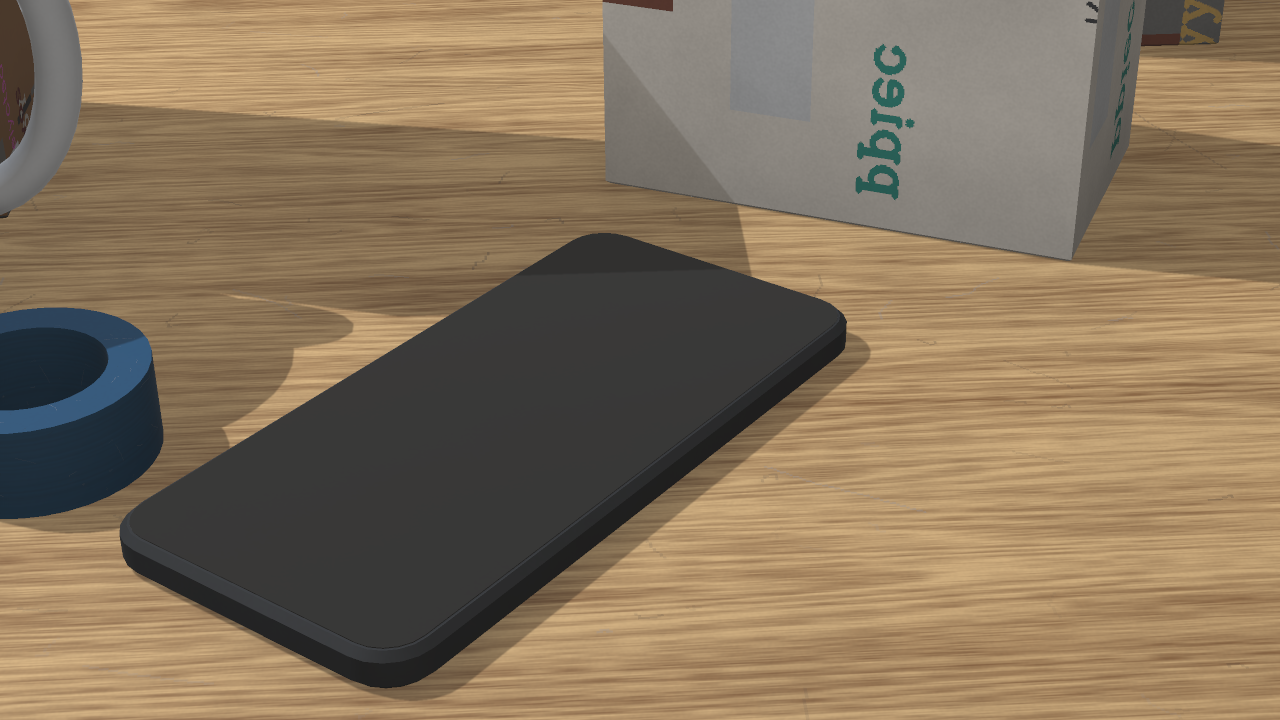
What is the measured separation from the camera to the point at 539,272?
18.30 inches

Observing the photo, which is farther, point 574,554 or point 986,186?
point 986,186

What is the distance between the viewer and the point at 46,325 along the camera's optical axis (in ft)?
1.390

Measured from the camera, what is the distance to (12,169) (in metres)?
0.456

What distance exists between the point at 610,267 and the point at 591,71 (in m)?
0.134

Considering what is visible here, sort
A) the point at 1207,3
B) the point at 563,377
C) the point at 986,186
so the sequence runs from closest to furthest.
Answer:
the point at 563,377, the point at 986,186, the point at 1207,3

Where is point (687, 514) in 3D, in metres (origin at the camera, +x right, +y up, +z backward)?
(0.009, -0.029, -0.397)

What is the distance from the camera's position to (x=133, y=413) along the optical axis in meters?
0.404

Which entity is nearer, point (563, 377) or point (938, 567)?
point (938, 567)

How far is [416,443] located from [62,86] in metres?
0.117

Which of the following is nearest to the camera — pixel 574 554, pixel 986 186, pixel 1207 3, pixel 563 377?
pixel 574 554

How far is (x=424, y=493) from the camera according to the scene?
1.278 ft

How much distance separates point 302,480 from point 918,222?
0.567ft

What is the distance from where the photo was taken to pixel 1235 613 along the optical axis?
0.369 m

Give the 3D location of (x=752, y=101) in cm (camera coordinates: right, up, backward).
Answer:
(2.7, 6.1, -49.6)

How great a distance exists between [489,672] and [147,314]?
5.99 inches

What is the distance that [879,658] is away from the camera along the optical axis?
1.179 ft

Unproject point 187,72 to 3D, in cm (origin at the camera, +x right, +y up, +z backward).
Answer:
(-12.7, 8.1, -58.8)

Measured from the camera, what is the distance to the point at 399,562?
37.1 cm

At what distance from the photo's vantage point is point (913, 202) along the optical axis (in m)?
0.492

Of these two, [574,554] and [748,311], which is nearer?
[574,554]

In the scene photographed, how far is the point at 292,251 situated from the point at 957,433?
6.57 inches

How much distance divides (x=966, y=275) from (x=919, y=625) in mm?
133
